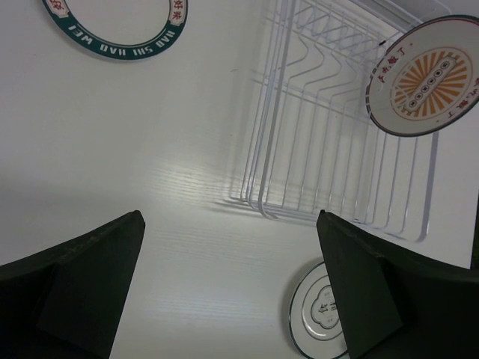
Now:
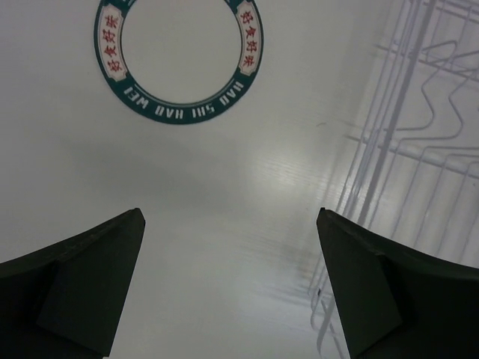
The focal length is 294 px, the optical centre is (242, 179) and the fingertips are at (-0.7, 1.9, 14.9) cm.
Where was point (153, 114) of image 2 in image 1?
[98, 49]
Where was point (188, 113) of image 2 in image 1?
[130, 52]
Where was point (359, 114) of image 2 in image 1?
[260, 64]
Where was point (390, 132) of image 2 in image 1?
[281, 78]
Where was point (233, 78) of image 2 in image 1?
[165, 28]
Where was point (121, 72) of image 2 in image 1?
[63, 11]
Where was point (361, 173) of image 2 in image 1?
[265, 110]
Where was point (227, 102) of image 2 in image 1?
[163, 45]
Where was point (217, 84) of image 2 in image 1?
[152, 31]
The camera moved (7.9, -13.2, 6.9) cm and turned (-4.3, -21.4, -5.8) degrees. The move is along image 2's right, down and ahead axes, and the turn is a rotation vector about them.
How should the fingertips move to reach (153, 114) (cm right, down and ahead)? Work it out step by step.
Match in image 1: (98, 49)
Lens distortion: small
With the camera's turn undone = (98, 49) rotated by (4.3, 21.4, 5.8) degrees = (229, 28)
Shift in y = 28 - 114 = -86 px
Pixels from centre = 28 - 179 = -151 px
Depth = (focal length * move down - pixels from centre * move ahead) / shift = (294 * (-13.2) - (-151) * 6.9) / (-86) = (-3880.8 - (-1041.9)) / (-86) = -2838.9 / (-86) = 33.0 cm
Right of the camera ~ -10.1 cm
Down from the camera ~ -7.4 cm
Offset = (right, down, depth) - fingertips = (-10.1, -7.4, 33.0) - (-0.7, 1.9, 14.9) = (-9.4, -9.3, 18.1) cm
Between the fingers? no
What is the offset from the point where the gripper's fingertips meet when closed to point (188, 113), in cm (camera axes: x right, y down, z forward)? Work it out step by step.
Match in image 1: (130, 52)
Lens distortion: small
With the camera's turn undone = (130, 52) rotated by (4.3, 21.4, 5.8) degrees = (257, 28)
Shift in y = 28 - 113 = -85 px
Pixels from centre = 28 - 179 = -151 px
Depth = (focal length * move down - pixels from centre * move ahead) / shift = (294 * (-13.2) - (-151) * 6.9) / (-85) = (-3880.8 - (-1041.9)) / (-85) = -2838.9 / (-85) = 33.4 cm
Right of the camera = (x - centre x) * depth / focal length = (188 - 242) * 33.4 / 294 = -6.1 cm
Down from the camera = (y - centre y) * depth / focal length = (113 - 179) * 33.4 / 294 = -7.5 cm
Offset = (right, down, depth) - fingertips = (-6.1, -7.5, 33.4) - (-0.7, 1.9, 14.9) = (-5.4, -9.4, 18.5) cm
Between the fingers? no
